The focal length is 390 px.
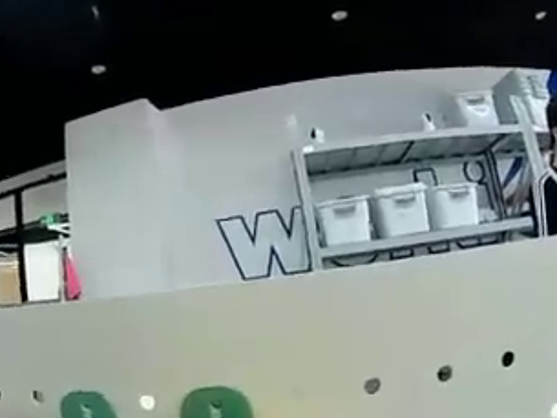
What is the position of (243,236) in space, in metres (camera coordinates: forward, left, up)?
(2.630, 0.235, -0.187)

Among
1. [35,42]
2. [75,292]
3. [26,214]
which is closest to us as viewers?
[35,42]

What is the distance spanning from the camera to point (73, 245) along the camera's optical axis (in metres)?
2.46

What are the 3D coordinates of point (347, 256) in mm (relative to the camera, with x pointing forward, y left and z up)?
(2133, -392, -255)

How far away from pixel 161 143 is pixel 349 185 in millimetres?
1361

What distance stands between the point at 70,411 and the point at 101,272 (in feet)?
8.48

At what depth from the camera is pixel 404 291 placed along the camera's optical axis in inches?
4.67

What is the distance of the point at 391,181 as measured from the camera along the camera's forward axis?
8.427ft

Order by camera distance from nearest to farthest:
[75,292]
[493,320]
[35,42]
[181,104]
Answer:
[493,320], [35,42], [75,292], [181,104]

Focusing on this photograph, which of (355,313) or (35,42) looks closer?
(355,313)

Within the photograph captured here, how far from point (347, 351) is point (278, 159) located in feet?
8.58

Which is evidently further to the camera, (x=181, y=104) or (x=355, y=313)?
(x=181, y=104)

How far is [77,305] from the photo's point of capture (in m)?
0.12

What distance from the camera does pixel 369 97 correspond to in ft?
8.92

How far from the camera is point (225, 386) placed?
11.6 centimetres

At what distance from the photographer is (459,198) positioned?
2.05 metres

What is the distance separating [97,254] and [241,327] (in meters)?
2.64

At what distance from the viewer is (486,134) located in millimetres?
2144

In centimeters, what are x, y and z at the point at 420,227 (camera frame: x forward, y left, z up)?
(201.8, -78.4, -7.9)

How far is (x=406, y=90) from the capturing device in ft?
8.90

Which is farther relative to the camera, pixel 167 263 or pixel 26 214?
pixel 26 214

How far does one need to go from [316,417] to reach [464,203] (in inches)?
87.01

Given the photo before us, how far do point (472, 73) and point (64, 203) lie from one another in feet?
12.28
